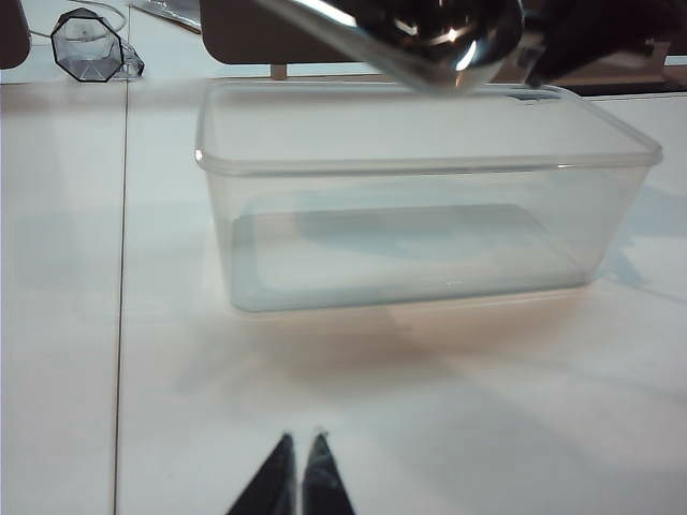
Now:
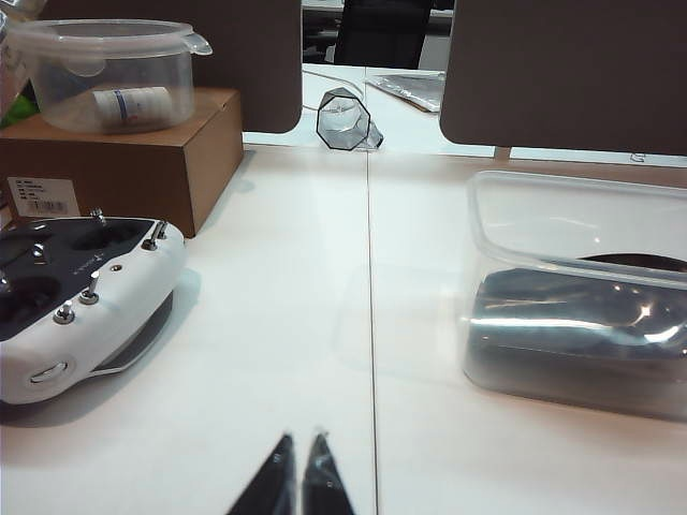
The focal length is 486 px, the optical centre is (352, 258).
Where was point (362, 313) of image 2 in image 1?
[112, 263]
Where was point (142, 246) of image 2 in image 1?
out of view
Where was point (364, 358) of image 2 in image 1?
[113, 312]
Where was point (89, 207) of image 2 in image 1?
out of view
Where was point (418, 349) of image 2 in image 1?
[178, 288]
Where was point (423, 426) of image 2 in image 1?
[180, 367]
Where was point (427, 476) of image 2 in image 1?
[182, 418]
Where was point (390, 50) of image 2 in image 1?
out of view
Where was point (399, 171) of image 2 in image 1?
[166, 100]
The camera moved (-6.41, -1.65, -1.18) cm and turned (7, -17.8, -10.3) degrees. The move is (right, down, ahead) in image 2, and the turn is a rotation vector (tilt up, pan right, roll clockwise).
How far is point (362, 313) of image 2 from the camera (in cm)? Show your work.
Match in image 1: (112, 263)
Lens distortion: small
Corrected for the turn = (112, 263) rotated by (-7, 17.8, 10.3) degrees = (276, 293)
Disparity in x = 276 - 362 = -86 px
Pixels from centre = 276 - 352 = -76 px
Depth = (focal length · move right - pixels from centre · move ahead) / disparity = (486 · (-6.41) - (-76) · (-1.18)) / (-86) = (-3115.26 - 89.68) / (-86) = -3204.94 / (-86) = 37.3 cm
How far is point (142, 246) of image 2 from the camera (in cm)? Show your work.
Match in image 1: out of view, so can't triangulate
Estimated depth ≈ 34.0 cm
